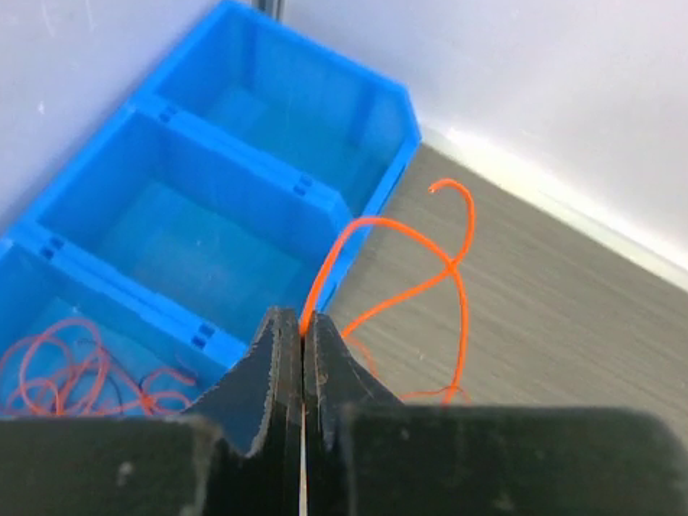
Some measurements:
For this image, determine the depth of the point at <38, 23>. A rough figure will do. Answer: About 36 cm
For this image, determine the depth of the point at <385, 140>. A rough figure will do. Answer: About 60 cm
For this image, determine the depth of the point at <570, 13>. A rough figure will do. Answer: About 50 cm
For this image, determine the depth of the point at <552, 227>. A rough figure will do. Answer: About 64 cm
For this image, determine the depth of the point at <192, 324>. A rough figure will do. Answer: About 41 cm
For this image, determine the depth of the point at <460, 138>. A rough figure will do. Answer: About 66 cm
